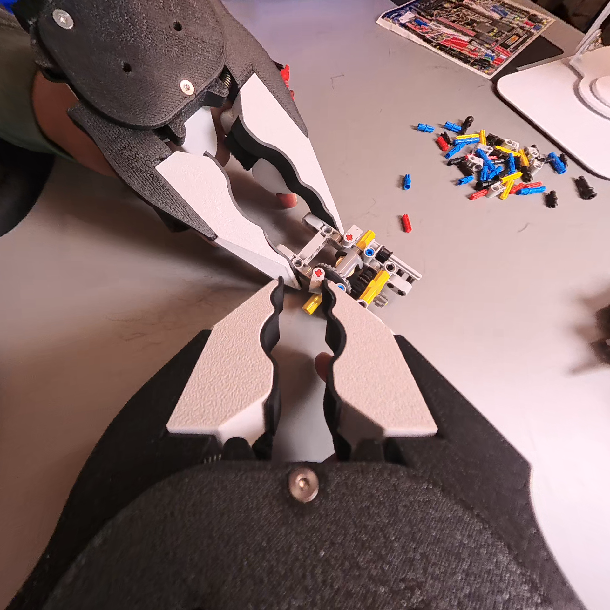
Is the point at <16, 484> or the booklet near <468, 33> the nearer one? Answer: the point at <16, 484>
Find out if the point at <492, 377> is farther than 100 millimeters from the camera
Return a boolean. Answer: true
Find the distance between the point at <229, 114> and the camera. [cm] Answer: about 14.6 centimeters
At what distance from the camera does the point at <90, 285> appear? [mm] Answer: about 174 millimeters
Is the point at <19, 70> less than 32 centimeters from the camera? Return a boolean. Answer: true
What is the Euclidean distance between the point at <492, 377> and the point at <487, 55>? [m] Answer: about 0.389 meters
